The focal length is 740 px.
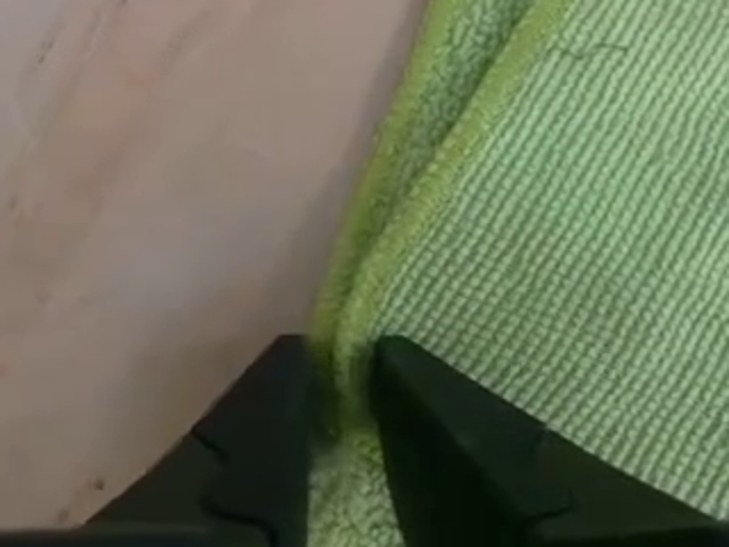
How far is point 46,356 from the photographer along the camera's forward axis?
0.366 ft

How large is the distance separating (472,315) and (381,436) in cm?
2.7

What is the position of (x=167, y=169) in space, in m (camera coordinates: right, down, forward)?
(-0.032, -0.017, 0.118)

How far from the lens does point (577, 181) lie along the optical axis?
12.5cm

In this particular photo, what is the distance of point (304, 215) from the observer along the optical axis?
12.1 centimetres

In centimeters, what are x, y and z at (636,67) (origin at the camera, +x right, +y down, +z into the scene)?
(4.5, -3.5, 12.8)

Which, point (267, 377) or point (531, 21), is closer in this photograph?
point (267, 377)

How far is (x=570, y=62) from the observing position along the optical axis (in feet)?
0.42

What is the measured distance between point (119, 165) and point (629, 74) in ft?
0.28

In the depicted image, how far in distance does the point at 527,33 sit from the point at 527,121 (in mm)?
16

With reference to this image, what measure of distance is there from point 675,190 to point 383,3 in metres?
0.06

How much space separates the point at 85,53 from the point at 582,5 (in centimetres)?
8.4

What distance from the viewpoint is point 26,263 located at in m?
0.11

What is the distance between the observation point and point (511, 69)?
0.12m

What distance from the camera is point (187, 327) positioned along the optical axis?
11.6 centimetres

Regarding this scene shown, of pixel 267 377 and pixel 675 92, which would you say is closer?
pixel 267 377

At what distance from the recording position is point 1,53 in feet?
0.37

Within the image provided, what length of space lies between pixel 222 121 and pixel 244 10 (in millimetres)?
20

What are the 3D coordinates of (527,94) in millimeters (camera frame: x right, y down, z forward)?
(27, -30, 125)

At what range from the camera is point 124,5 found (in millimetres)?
118
